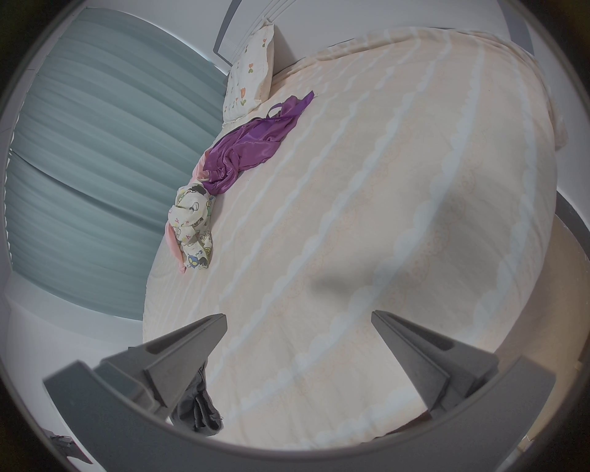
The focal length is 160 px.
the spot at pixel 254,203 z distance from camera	27.4 centimetres
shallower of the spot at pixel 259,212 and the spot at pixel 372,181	The spot at pixel 372,181
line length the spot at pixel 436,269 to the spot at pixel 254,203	26.6 centimetres
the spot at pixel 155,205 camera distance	122.7 centimetres
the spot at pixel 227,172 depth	37.2 centimetres
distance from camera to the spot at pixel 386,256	11.6 centimetres
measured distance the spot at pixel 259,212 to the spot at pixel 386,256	19.5 centimetres
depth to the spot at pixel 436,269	8.8 centimetres
